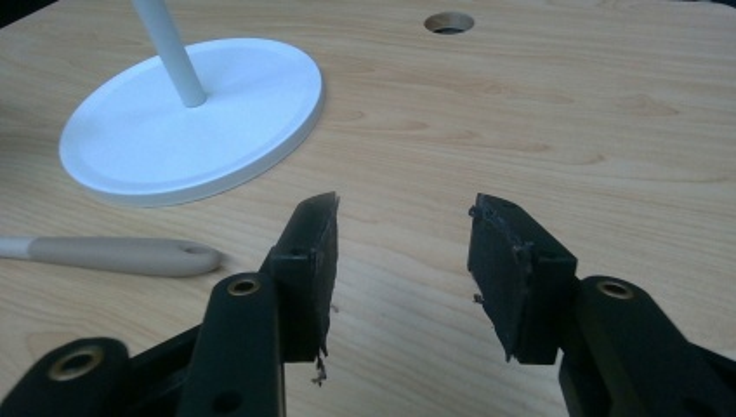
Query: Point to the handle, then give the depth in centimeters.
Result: <120, 254>, 20.6 cm
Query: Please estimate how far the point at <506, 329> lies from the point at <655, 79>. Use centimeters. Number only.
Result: 30.9
